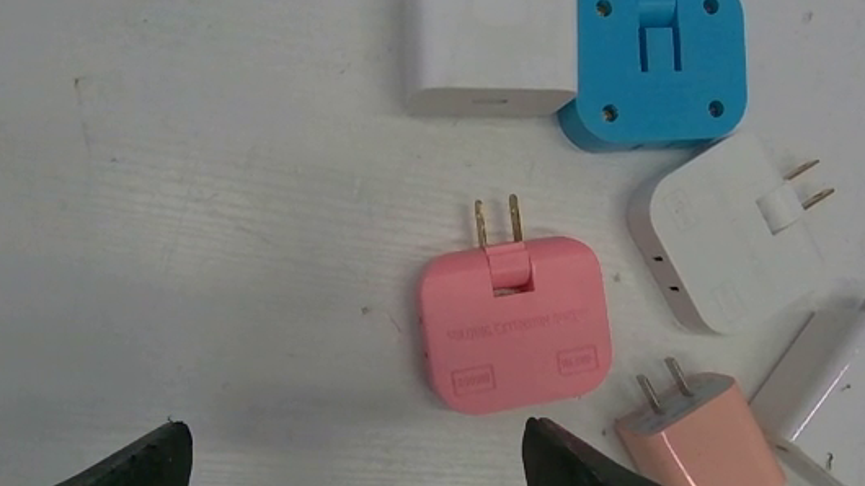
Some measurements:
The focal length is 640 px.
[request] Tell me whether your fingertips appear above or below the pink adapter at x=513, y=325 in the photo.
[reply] below
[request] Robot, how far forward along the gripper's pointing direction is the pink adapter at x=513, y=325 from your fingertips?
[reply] approximately 2.5 in
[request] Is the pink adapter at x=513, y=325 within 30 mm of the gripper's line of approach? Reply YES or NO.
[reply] NO
